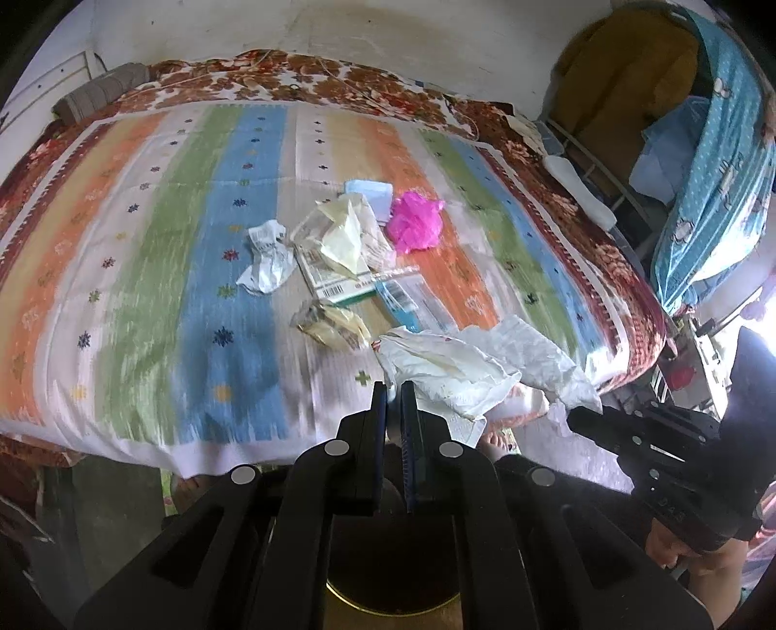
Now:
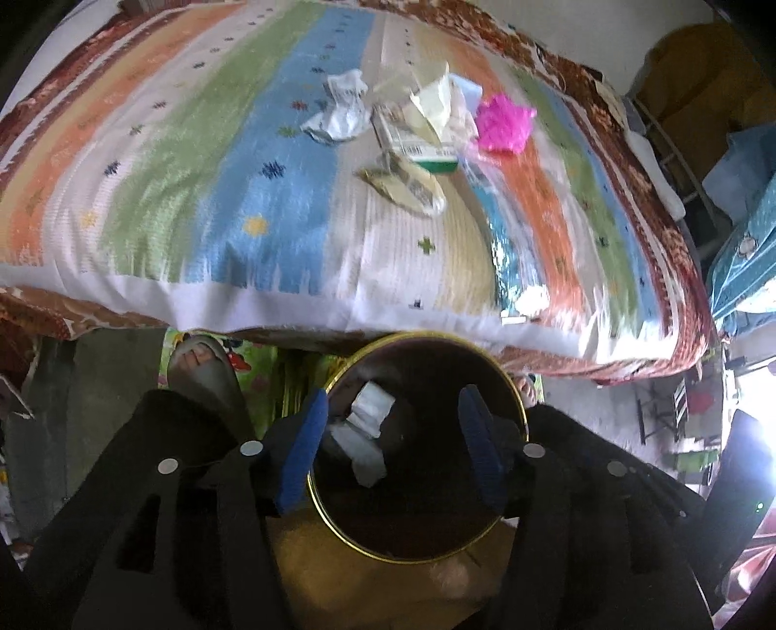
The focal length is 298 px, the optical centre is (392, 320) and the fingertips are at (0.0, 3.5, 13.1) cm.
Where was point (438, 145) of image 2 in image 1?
[356, 278]
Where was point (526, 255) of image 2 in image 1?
[451, 357]
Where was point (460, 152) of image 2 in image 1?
[378, 276]
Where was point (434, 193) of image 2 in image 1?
[359, 334]
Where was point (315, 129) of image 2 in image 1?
[248, 285]
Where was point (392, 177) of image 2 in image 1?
[322, 323]
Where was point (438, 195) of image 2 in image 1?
[362, 336]
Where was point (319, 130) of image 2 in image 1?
[252, 285]
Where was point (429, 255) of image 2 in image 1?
[366, 386]
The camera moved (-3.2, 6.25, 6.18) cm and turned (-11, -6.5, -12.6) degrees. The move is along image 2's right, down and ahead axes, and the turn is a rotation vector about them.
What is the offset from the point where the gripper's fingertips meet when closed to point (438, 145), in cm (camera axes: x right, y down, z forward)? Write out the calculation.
Match in image 1: (356, 278)
Lens distortion: too large to triangulate
Estimated depth ≈ 26.4 cm
Right of the camera ≈ 4.6 cm
Down from the camera ≈ -17.8 cm
From the fingertips = (right, down, depth) - fingertips = (4.6, -17.8, 26.4) - (0.0, 3.5, 13.1) = (4.6, -21.3, 13.3) cm
Would the fingertips close on that exact spot? no
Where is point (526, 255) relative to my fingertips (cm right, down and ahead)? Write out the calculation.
Match in image 1: (451, 357)
Lens distortion: too large to triangulate
Estimated depth ≈ 28.0 cm
Right of the camera ≈ 13.8 cm
Down from the camera ≈ -6.7 cm
From the fingertips = (right, down, depth) - fingertips = (13.8, -6.7, 28.0) - (0.0, 3.5, 13.1) = (13.8, -10.2, 14.9) cm
Would the fingertips close on that exact spot? no
